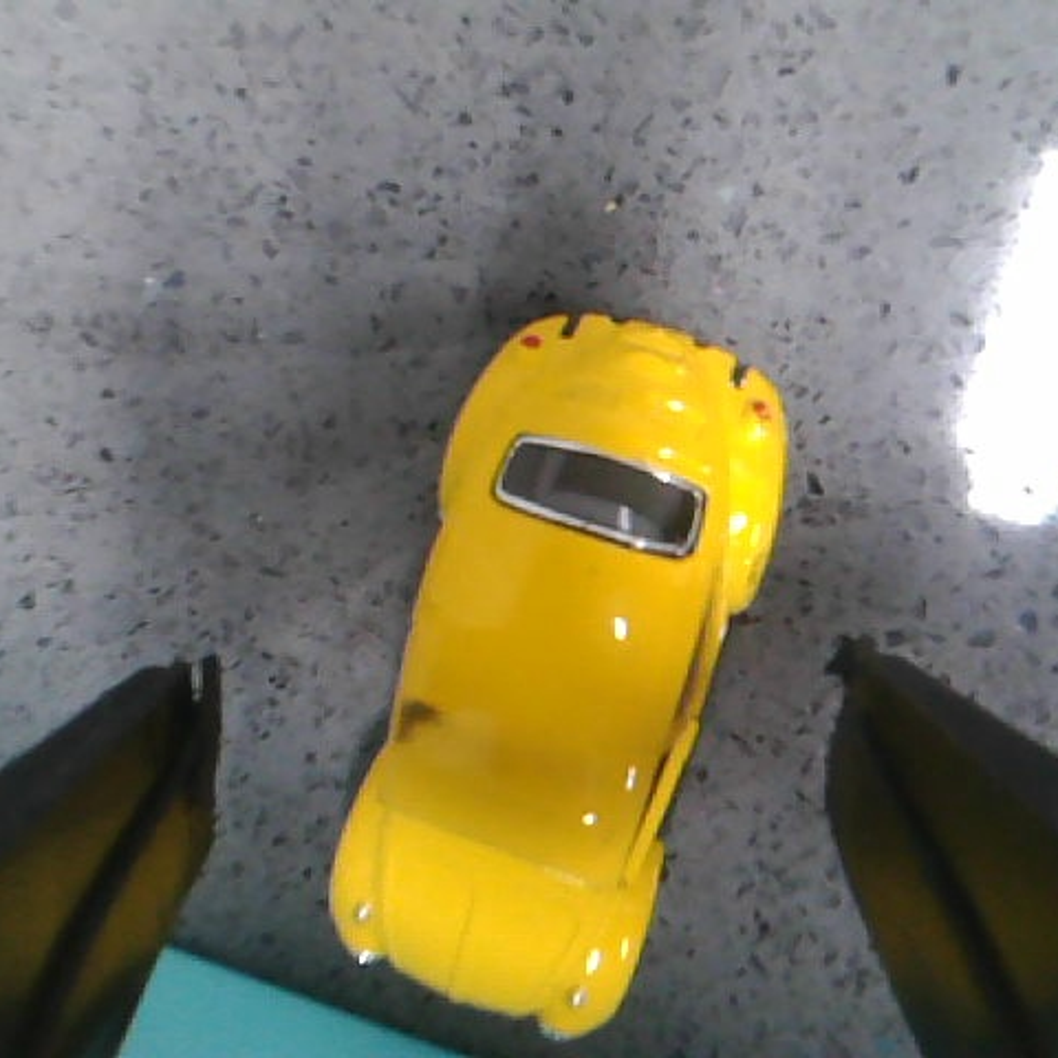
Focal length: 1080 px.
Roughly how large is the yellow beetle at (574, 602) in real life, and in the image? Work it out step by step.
Real size ≈ 9.5 cm
Opposite edges: (449, 994), (663, 329)
Apparent size = √((663 - 449)² + (994 - 329)²) = 699 px
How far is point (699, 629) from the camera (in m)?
0.131
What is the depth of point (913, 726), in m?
0.093
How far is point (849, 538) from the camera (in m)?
0.158
